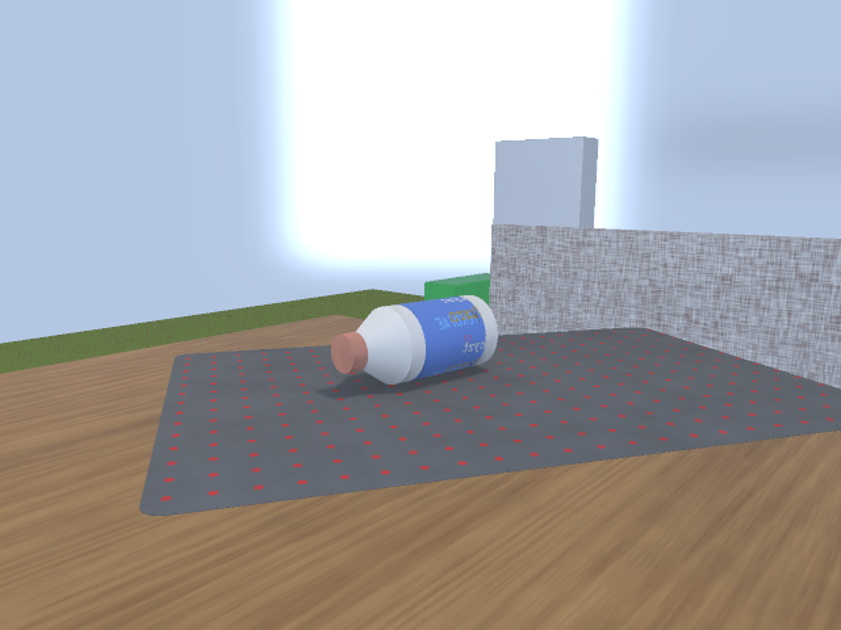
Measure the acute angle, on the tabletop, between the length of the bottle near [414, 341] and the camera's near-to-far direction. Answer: 48 deg
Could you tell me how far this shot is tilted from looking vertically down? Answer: 80 deg
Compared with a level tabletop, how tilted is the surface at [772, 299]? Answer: 90 deg
